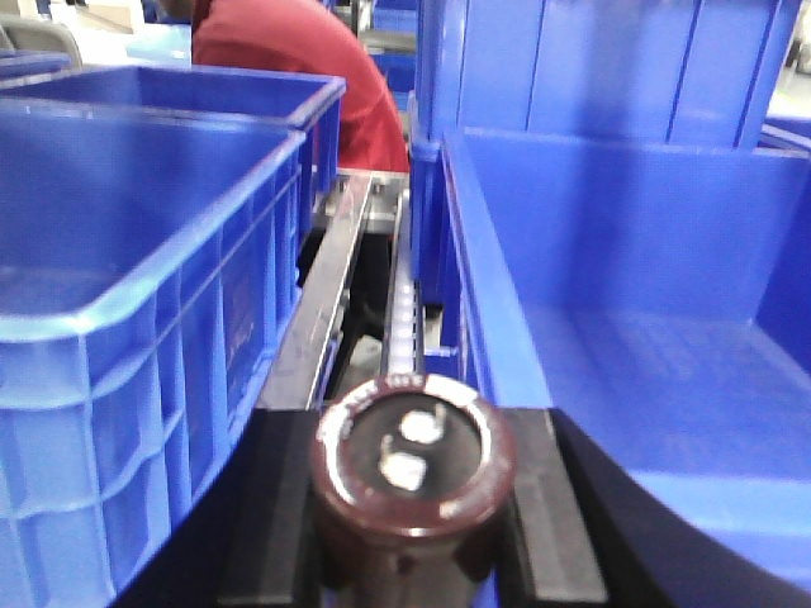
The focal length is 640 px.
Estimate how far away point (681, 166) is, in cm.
55.5
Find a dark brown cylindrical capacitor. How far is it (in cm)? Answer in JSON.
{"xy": [415, 456], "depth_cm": 8.9}
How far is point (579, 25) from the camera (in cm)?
56.3
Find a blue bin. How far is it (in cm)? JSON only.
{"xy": [147, 228], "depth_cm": 61.4}
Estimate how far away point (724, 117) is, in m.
0.592
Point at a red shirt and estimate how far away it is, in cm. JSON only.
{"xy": [260, 34], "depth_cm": 117.2}
